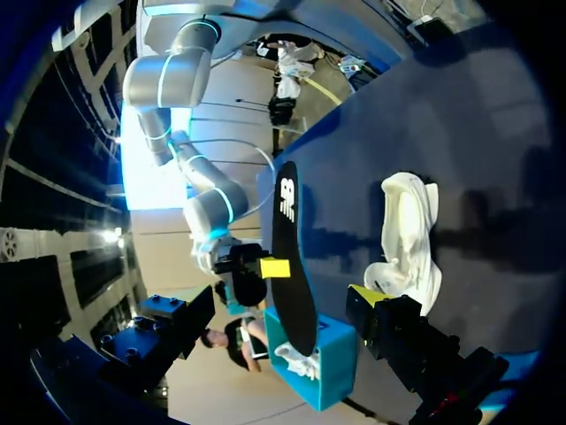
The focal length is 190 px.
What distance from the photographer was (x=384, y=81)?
0.318m

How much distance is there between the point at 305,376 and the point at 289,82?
102.33 inches

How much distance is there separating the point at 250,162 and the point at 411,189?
220.1 centimetres

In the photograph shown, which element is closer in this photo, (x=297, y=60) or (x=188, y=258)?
(x=297, y=60)

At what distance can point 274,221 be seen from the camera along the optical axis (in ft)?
0.847

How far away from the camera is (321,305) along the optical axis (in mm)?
577

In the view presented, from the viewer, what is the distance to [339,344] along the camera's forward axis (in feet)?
1.272

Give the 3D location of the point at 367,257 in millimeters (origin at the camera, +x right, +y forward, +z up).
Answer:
(212, 421, -99)

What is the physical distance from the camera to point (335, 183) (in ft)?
1.698

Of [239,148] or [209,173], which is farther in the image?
[239,148]

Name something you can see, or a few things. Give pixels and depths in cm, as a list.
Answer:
- insole (288,257): 22.5 cm
- shoe (409,240): 23.9 cm

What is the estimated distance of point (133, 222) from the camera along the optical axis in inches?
65.53

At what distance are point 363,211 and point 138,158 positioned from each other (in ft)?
5.508

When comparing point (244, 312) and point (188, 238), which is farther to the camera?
point (188, 238)

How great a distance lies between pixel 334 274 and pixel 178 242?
196.4 cm

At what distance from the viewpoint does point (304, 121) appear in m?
1.885

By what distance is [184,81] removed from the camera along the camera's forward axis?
0.816ft

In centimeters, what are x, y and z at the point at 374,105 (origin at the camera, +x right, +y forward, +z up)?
(23.1, 36.3, 27.5)
